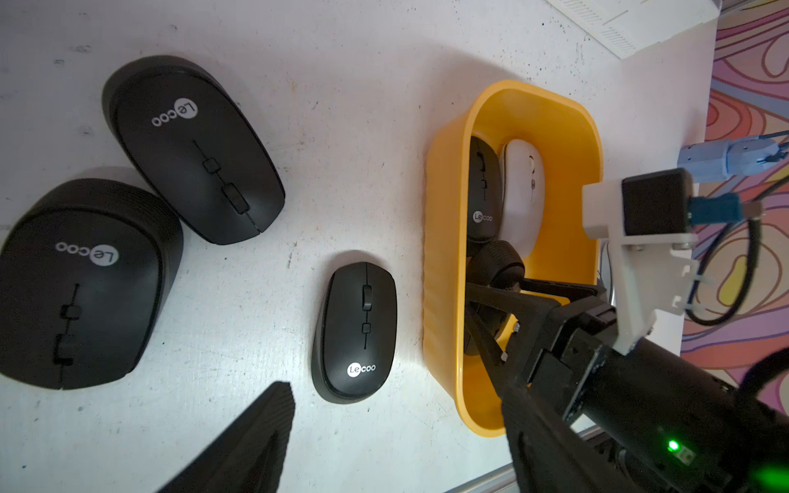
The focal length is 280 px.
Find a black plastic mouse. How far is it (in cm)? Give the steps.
Pixel: (486, 190)
Edge pixels: (483, 244), (487, 144)
Size in the image = √((487 − 483)² + (244 − 144)²) = 100 px
Physical size ≈ 8.2 cm
Distance from the camera = focal length × physical size / size in the image = 280 × 8.2 / 100 = 23.0 cm
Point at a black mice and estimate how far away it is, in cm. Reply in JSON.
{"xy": [182, 130], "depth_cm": 13.6}
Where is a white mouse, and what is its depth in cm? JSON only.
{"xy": [522, 160], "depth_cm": 25.6}
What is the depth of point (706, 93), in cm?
50.2
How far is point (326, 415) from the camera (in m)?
0.213
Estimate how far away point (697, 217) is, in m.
0.140
